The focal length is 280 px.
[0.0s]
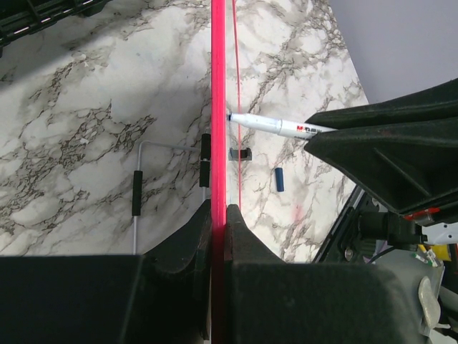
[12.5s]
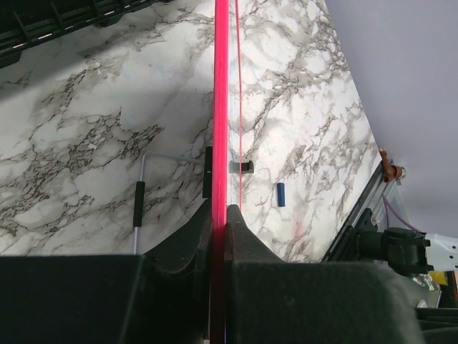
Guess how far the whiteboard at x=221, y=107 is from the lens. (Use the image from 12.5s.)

The depth is 5 in.

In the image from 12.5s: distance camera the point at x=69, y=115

Estimated at 12 in.

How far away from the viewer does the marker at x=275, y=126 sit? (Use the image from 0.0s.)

The marker at x=275, y=126 sits about 6 in away.

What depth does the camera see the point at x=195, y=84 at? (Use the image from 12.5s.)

It's 16 in away.

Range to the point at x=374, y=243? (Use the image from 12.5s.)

It's 24 in away.

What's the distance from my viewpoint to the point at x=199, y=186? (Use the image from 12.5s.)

15 in, roughly.

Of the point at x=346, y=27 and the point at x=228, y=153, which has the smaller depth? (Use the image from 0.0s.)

The nearer one is the point at x=228, y=153.

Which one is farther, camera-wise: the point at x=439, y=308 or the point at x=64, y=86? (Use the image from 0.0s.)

The point at x=439, y=308 lies farther out.

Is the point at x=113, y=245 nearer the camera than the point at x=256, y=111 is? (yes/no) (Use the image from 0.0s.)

yes

